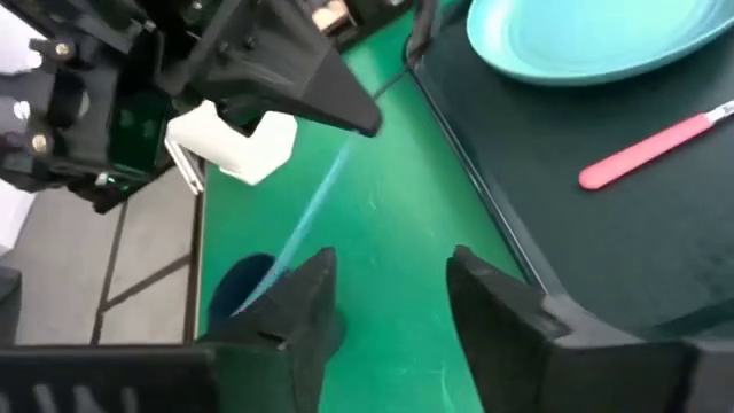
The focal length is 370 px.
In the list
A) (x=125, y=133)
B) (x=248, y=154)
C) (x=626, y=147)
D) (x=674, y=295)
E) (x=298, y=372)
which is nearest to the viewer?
(x=298, y=372)

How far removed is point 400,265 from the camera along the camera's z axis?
0.36m

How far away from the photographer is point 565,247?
28.9 centimetres

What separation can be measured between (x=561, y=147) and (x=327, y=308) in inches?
12.32

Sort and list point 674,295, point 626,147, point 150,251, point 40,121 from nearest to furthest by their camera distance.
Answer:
point 40,121, point 674,295, point 626,147, point 150,251

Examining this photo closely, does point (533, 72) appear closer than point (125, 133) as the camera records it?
No

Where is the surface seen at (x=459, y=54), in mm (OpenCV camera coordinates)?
(113, -183, 451)

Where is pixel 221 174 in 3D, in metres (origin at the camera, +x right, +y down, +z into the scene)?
(-0.230, -0.048, 0.592)

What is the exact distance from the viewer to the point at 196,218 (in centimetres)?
57.1

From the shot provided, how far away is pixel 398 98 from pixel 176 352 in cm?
46.4

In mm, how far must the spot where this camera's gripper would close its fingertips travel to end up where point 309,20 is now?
106

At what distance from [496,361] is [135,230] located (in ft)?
9.91

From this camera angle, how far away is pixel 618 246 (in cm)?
27.2

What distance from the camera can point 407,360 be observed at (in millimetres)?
311

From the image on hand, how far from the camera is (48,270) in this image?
3.01 metres

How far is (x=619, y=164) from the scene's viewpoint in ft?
0.96

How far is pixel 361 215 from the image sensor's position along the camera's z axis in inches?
16.16

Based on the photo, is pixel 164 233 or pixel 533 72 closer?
pixel 533 72

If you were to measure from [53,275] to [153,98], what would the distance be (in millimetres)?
3698

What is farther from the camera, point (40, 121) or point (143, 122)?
point (143, 122)

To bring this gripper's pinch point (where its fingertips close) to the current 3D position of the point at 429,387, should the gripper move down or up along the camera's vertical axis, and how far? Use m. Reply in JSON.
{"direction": "down", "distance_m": 0.125}

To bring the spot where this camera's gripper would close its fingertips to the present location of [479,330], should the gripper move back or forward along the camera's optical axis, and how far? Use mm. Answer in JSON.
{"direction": "back", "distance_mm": 26}

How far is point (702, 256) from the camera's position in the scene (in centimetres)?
24.5

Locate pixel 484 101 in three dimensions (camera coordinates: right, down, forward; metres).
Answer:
(0.127, -0.111, 0.399)

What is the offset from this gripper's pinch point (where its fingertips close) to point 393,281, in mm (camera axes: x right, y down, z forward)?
(16, 54, 243)

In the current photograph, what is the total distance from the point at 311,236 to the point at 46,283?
355.5 cm

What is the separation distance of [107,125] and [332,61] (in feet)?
0.31
